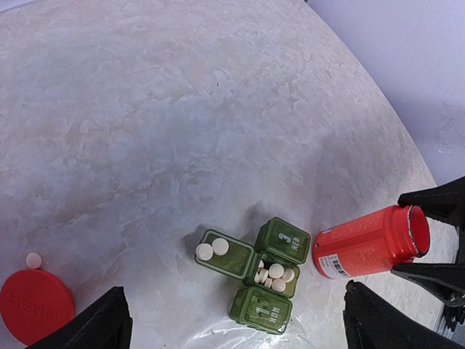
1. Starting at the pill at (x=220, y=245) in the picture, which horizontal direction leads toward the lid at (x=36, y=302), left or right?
left
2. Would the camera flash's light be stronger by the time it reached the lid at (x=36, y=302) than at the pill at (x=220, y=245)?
yes
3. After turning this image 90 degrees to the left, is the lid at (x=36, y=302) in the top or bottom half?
bottom
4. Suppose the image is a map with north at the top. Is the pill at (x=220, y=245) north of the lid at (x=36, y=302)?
yes
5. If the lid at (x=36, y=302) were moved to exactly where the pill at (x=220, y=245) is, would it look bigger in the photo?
no
